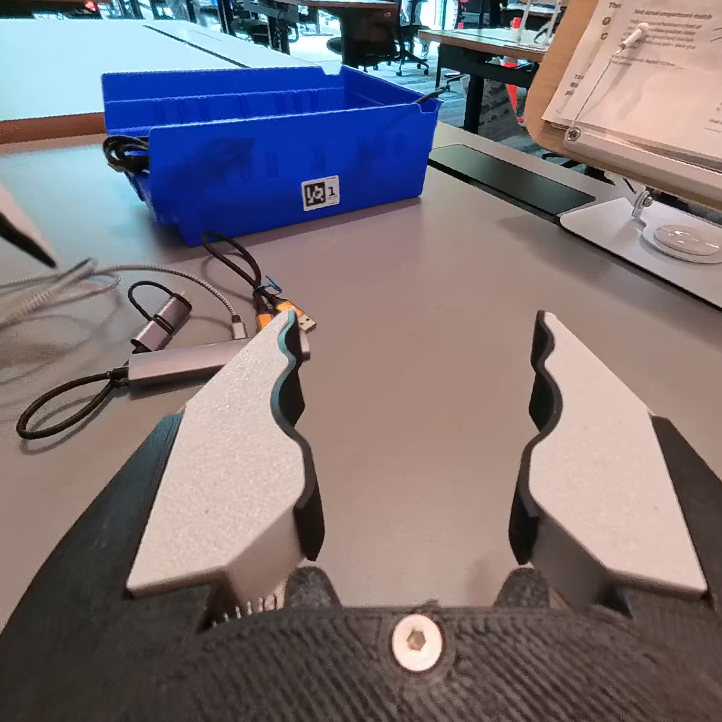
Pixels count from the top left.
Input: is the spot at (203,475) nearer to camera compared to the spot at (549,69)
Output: Yep
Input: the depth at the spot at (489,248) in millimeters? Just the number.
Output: 405
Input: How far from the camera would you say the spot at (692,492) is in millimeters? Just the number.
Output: 65
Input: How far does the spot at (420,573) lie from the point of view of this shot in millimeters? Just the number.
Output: 189
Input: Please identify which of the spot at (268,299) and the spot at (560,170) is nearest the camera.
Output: spot at (268,299)
